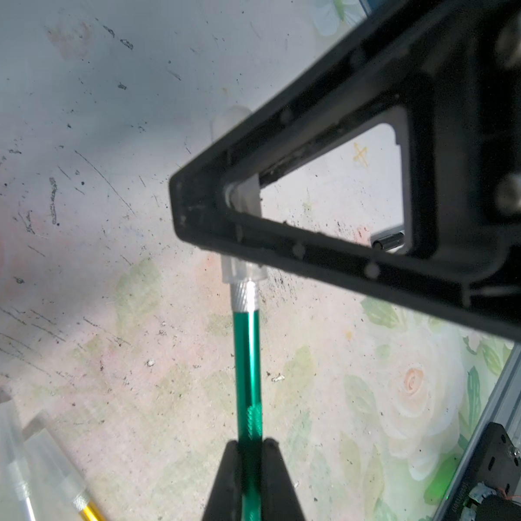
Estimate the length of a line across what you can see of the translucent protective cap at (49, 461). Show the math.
True size ≈ 4.2 cm
Endpoints: (31, 436), (78, 498)
Apparent size = √((78 − 31)² + (498 − 436)²) = 78 px
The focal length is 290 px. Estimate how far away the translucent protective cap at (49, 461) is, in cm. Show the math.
Depth = focal length × true size ÷ apparent size = 290 × 4.2 ÷ 78 = 15.6 cm
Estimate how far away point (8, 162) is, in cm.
16.6
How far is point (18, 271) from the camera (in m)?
0.163
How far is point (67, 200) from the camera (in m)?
0.177
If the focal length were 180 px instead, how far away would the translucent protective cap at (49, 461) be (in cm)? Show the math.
Depth = focal length × true size ÷ apparent size = 180 × 4.2 ÷ 78 = 9.7 cm
